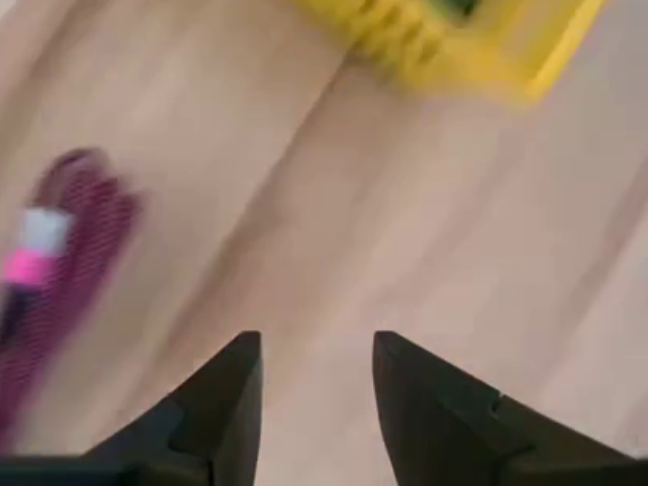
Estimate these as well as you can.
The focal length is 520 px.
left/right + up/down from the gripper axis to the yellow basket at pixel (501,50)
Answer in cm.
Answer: right 5 cm and up 6 cm
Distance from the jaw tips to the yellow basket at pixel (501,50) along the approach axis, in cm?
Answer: approximately 5 cm
